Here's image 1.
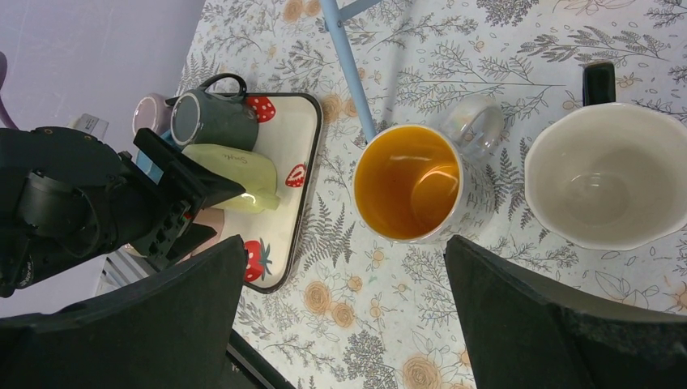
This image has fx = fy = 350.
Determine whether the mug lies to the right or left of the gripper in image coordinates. right
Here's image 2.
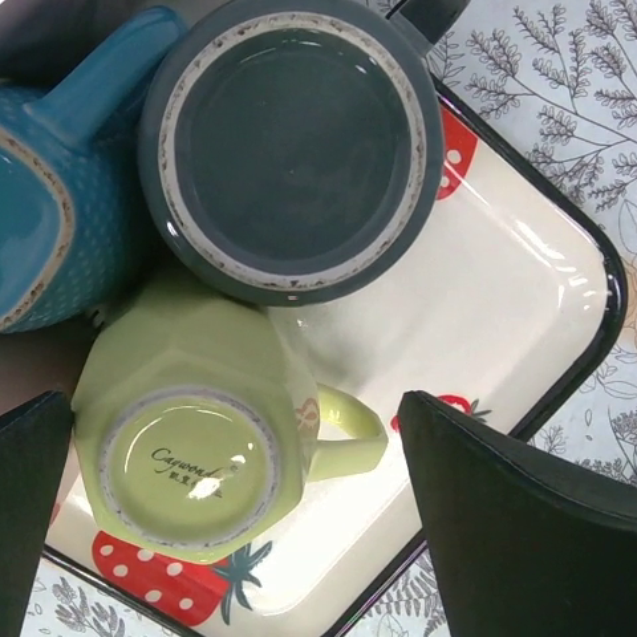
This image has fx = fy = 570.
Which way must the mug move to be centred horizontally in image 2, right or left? right
